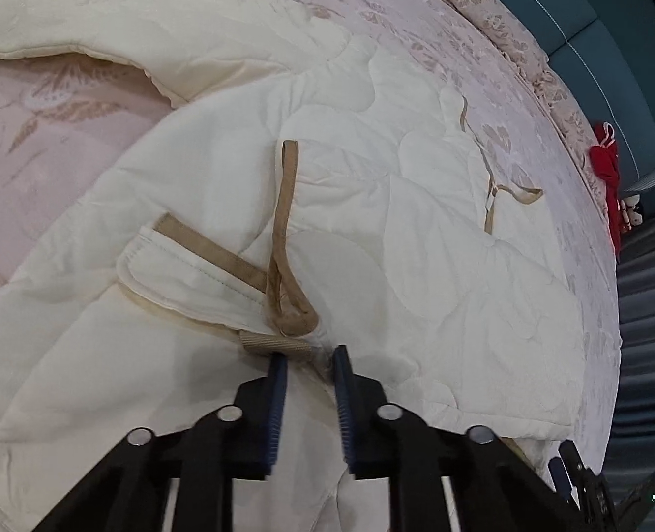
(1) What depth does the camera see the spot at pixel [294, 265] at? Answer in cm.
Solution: About 14.8 centimeters.
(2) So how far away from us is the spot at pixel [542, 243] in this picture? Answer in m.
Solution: That's 0.330 meters.
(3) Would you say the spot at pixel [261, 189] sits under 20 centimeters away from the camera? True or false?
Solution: true
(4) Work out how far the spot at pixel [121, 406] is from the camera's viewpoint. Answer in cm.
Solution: 9.2 centimeters or so.
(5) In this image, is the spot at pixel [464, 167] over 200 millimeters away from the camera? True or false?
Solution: true
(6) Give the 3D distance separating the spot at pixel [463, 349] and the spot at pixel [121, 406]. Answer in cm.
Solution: It comes to 20.1 centimeters.
